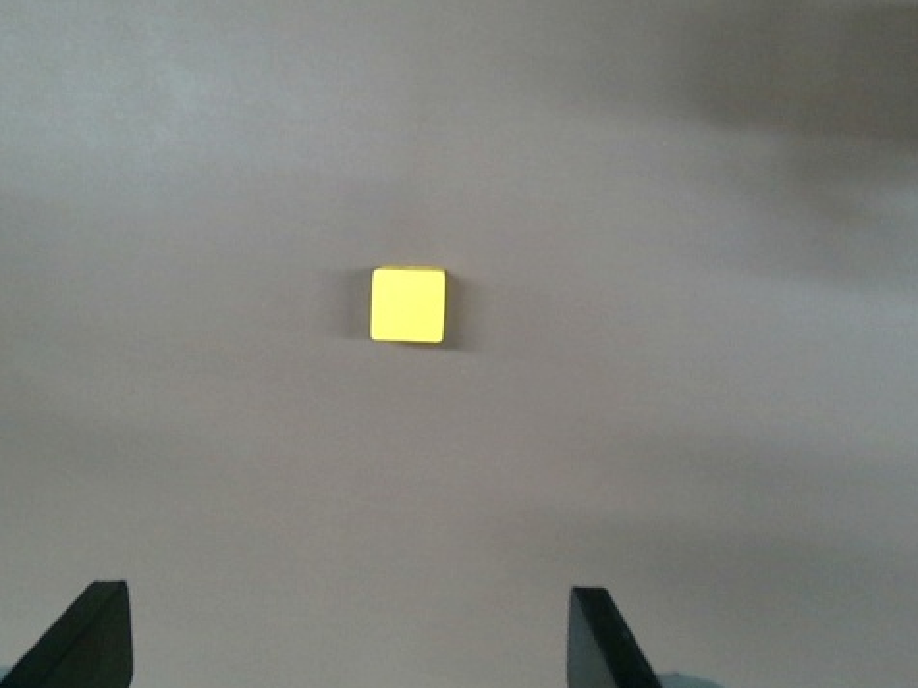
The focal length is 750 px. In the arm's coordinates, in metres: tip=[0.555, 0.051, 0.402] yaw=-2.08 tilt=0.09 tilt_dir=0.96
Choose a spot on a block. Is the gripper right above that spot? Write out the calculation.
Block: at (407, 293)
Where the gripper would land: (432, 356)
Gap right in the picture ≈ -0.014 m
Gap up in the picture ≈ 0.050 m
Picture right, in the arm's axes = (cos(yaw), sin(yaw)) = (cos(-2.08), sin(-2.08)) = (-0.487, -0.873)
Picture up, in the arm's axes = (-sin(yaw), cos(yaw)) = (0.873, -0.487)
Move = gap right × picture right + gap up × picture up = -0.014 × (-0.487, -0.873) + 0.050 × (0.873, -0.487) = (0.050, -0.012) m
Goal = tip + move = (0.555, 0.051) + (0.050, -0.012) = (0.605, 0.039) m
Distance to move = √(0.050² + (-0.012)²) = 0.051 m
Lined up (within 0.02 m)? 0.051 ≥ 0.02, so no
